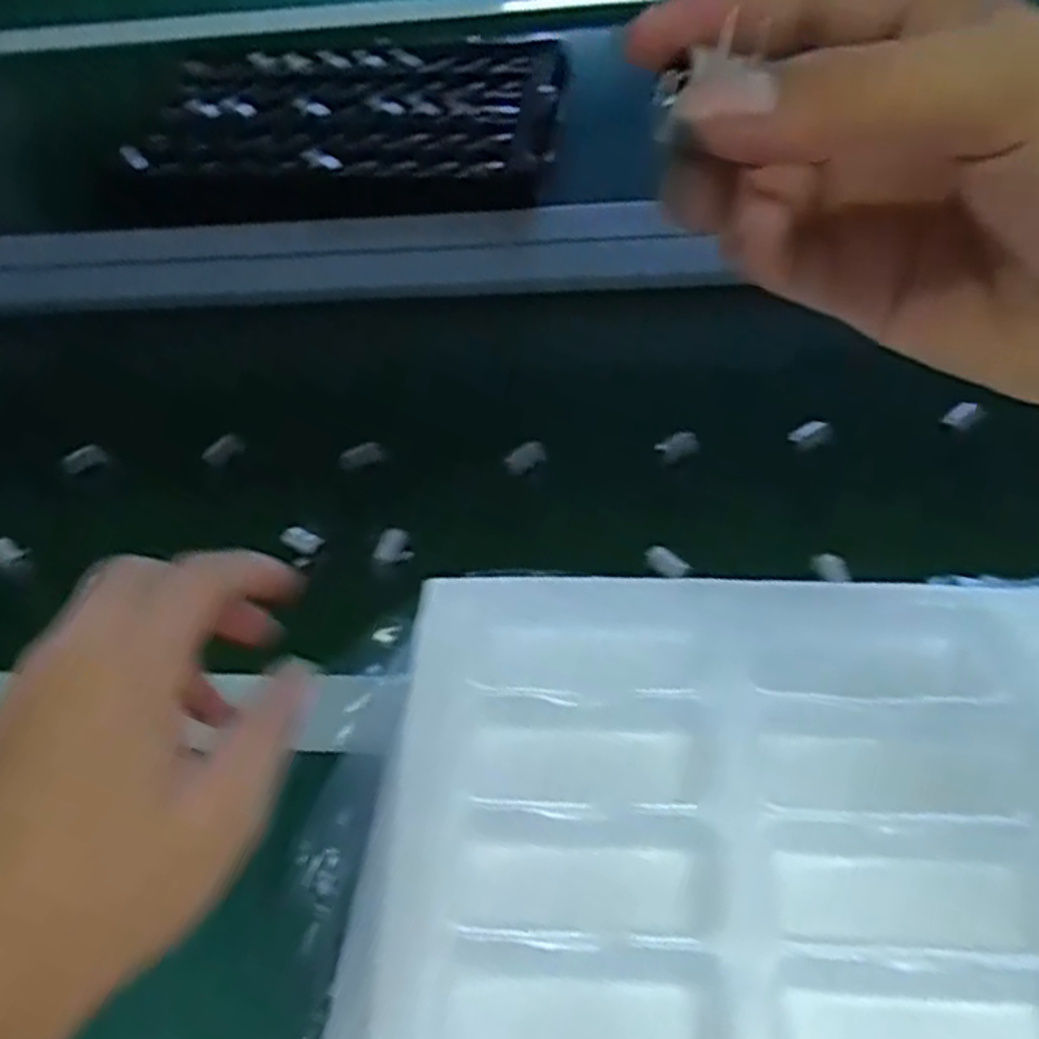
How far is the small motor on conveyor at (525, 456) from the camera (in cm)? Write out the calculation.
Endpoints: (507, 470), (544, 445)
Physical size: about 2.6 cm
Size in the image = sqrt((544 - 507)^2 + (470 - 445)^2) = 45 px
Focal length: about 960 px
Distance from the camera = focal length * physical size / size in the image = 960 * 2.6 / 45 = 55.5 cm
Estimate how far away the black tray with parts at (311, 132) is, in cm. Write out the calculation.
Endpoints: (118, 147), (558, 127)
Physical size: about 36.6 cm
Size in the image = sqrt((558 - 118)^2 + (147 - 127)^2) = 440 px
Distance from the camera = focal length * physical size / size in the image = 960 * 36.6 / 440 = 79.9 cm
